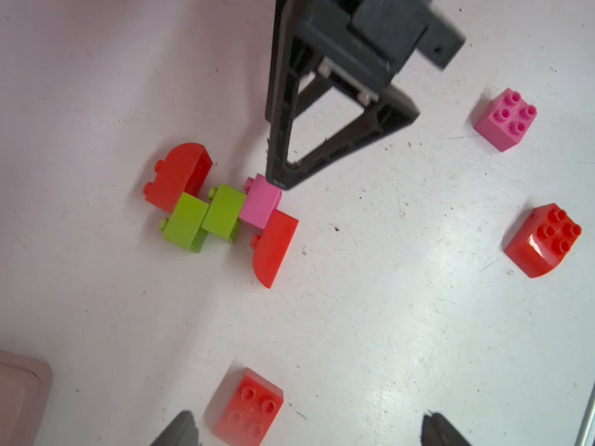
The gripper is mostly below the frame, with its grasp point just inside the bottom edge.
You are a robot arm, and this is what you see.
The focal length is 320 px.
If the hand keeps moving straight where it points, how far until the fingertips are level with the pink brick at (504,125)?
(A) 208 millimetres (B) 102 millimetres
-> (A) 208 millimetres
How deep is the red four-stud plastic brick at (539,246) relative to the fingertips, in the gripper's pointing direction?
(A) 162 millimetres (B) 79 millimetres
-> (A) 162 millimetres
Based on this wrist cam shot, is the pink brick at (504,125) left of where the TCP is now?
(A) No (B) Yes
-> (A) No
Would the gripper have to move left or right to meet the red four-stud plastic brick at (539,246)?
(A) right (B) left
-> (A) right
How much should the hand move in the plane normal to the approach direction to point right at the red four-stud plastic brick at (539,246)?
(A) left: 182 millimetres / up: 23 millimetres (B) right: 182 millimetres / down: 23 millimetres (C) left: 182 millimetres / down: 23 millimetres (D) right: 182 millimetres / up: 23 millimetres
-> (B) right: 182 millimetres / down: 23 millimetres
